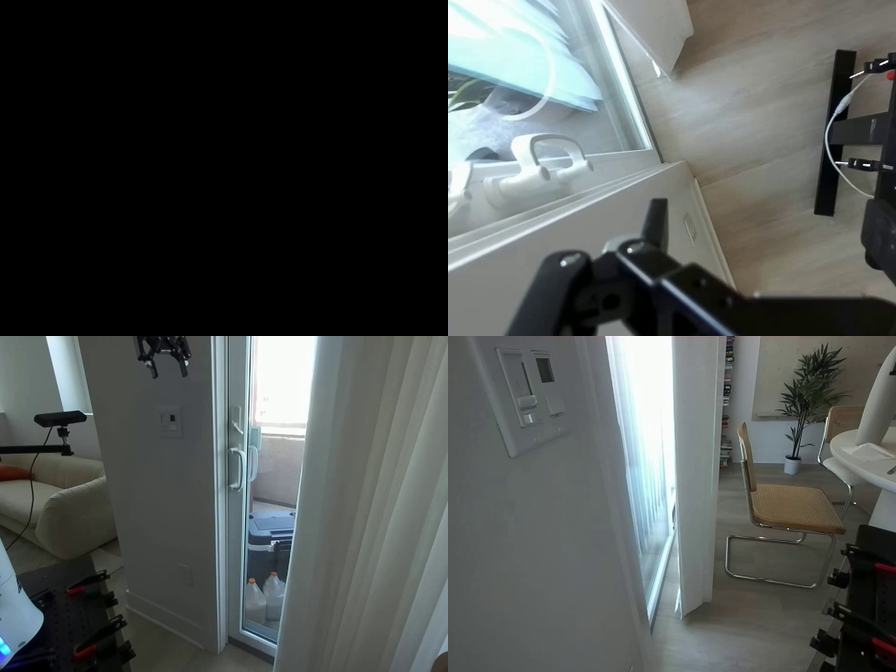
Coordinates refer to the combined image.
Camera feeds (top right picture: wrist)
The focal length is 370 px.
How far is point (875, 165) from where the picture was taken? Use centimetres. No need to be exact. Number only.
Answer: 68
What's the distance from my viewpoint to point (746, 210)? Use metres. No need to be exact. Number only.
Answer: 1.44
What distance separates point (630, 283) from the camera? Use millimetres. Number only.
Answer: 112
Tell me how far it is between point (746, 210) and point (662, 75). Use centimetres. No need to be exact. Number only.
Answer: 62
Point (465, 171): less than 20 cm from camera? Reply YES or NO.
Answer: NO
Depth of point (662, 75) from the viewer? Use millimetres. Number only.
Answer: 1454
